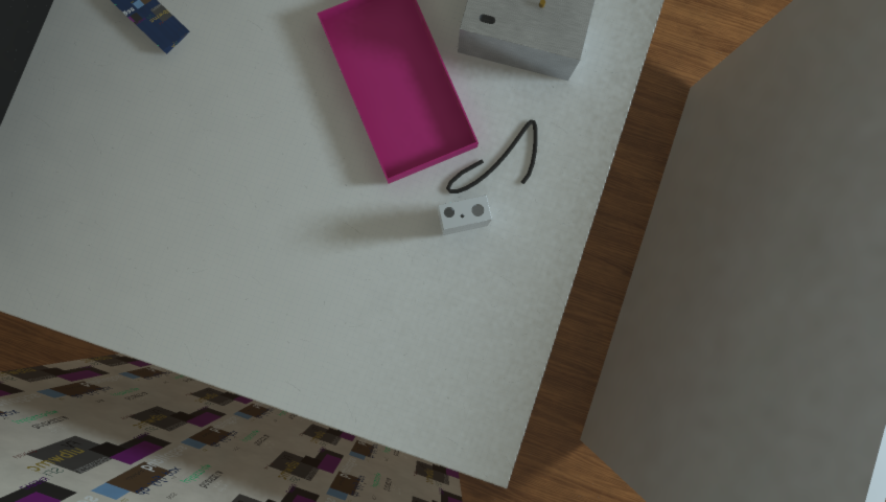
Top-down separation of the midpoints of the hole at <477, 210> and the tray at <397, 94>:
0.235 meters
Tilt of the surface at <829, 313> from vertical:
0°
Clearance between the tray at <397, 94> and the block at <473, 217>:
0.069 meters
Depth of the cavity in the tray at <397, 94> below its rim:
0.023 meters
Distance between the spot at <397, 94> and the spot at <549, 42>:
0.233 meters
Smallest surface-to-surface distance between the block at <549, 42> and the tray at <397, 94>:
0.030 meters
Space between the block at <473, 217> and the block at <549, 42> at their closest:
0.216 meters
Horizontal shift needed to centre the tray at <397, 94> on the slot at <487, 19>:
0.144 meters
